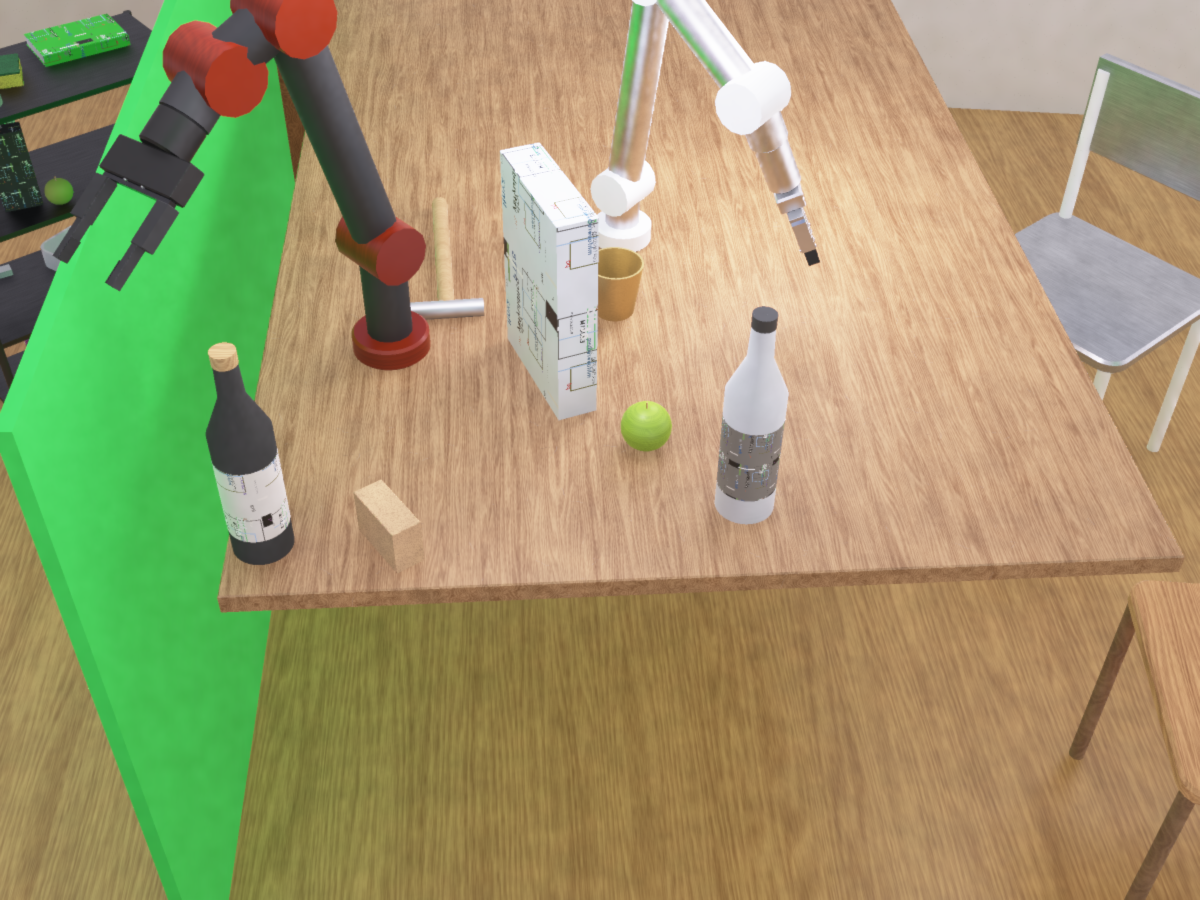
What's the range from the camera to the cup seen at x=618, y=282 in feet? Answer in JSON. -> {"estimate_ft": 6.6}
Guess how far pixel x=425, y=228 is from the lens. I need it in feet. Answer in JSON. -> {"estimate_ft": 7.4}
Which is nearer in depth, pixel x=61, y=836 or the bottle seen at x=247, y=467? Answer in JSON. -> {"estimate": "bottle seen at x=247, y=467"}
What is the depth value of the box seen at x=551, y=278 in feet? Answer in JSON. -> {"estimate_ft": 5.8}
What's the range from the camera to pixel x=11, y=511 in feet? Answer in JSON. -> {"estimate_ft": 10.1}
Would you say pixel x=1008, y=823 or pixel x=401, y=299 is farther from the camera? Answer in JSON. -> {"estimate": "pixel x=1008, y=823"}
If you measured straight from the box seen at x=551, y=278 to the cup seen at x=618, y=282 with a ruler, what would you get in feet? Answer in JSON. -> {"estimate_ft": 0.9}
